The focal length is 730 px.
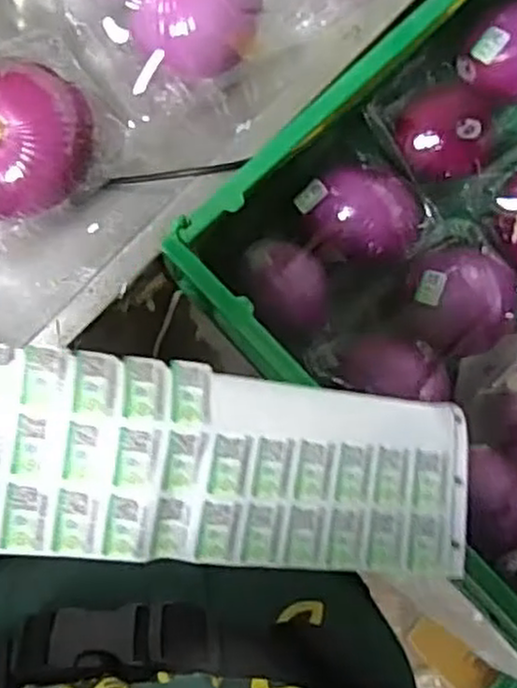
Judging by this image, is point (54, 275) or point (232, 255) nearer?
point (54, 275)

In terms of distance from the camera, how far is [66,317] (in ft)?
1.637

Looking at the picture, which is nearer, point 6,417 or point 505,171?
point 6,417

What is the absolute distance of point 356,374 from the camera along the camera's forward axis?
0.603 metres

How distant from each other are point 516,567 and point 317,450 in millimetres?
382

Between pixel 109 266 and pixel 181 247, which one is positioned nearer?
pixel 181 247

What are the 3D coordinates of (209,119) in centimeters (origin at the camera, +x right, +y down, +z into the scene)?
(-3.8, -17.4, 54.7)

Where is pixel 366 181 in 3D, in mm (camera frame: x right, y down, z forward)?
(78, -122, 548)

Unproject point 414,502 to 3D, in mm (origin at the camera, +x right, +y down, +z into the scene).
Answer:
(68, 70, 346)

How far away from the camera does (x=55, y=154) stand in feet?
1.560

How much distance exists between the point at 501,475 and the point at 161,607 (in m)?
0.344

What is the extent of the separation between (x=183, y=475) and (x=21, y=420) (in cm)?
6.9

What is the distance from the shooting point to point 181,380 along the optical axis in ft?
0.975

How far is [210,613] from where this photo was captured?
34.7 centimetres

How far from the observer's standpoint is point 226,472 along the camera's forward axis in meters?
0.305

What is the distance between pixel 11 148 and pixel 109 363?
0.246 meters

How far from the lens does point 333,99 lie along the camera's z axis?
425 mm

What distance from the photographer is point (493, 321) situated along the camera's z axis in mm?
572

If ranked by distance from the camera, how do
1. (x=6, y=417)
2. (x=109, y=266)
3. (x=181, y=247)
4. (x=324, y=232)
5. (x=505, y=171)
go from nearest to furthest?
(x=6, y=417), (x=181, y=247), (x=109, y=266), (x=324, y=232), (x=505, y=171)

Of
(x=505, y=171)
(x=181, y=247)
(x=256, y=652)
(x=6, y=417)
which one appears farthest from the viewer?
(x=505, y=171)

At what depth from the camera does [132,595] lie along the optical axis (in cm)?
34.5

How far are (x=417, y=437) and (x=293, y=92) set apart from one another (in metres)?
0.295

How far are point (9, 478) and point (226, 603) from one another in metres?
0.134
